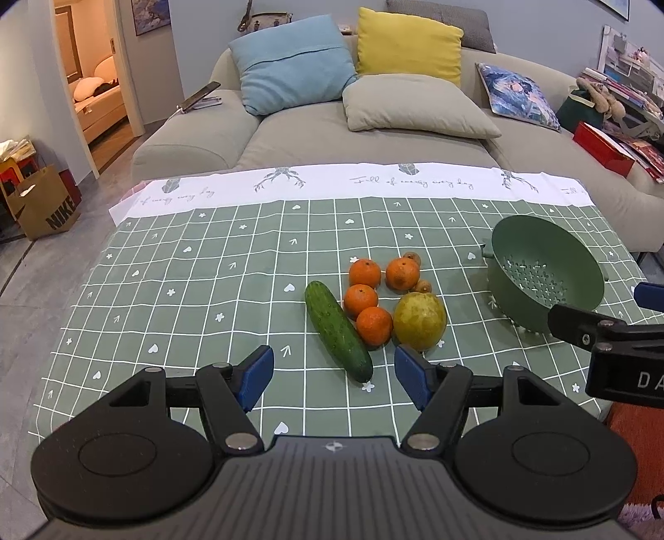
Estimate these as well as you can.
* **more distant: the cucumber at (337,330) or the point at (223,299):** point at (223,299)
* **range to the tabletop at (187,291) (inches):** 17
* **the point at (391,79) depth (inches):** 35
* **Euclidean distance the cucumber at (337,330) to the tabletop at (187,291) (inches):** 10
* **shallower of the point at (342,428) and the point at (89,231):** point at (342,428)
* **lens-to-point at (574,335) distance (inches):** 5
